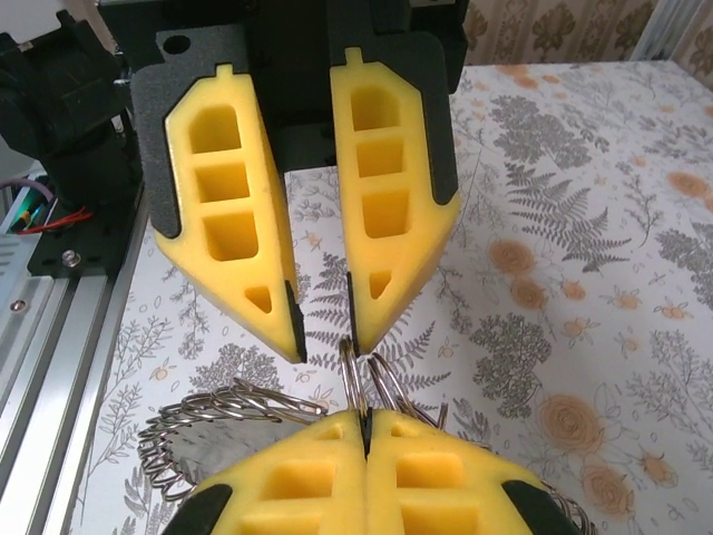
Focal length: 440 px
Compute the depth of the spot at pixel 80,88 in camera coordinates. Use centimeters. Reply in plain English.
The camera is 31.3 cm from the spot at pixel 80,88.
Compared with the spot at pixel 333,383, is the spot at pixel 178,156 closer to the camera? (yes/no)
Yes
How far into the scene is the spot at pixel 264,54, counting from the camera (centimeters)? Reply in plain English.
I'd say 11.4 cm.
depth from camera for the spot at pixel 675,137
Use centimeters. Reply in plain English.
Close to 50.9 cm.
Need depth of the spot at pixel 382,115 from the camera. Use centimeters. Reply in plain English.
Close to 10.3 cm.
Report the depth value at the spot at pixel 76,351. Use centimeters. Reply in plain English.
Estimated at 31.2 cm.
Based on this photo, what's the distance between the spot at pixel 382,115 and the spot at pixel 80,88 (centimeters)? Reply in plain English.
Somewhere around 31.1 cm.
